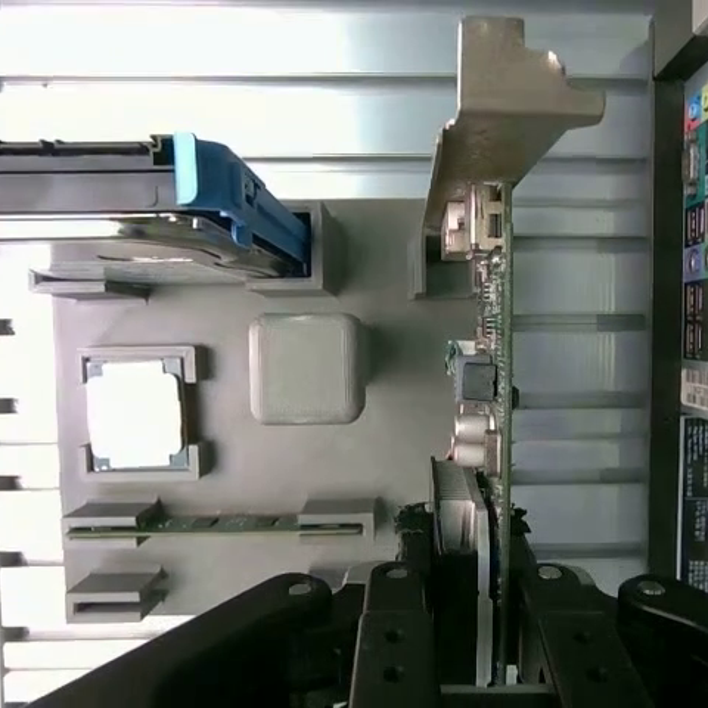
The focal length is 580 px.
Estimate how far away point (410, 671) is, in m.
0.08
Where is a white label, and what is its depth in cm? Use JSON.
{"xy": [701, 391], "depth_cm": 26.1}
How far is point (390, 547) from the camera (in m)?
0.29
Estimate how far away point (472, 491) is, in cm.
13.6
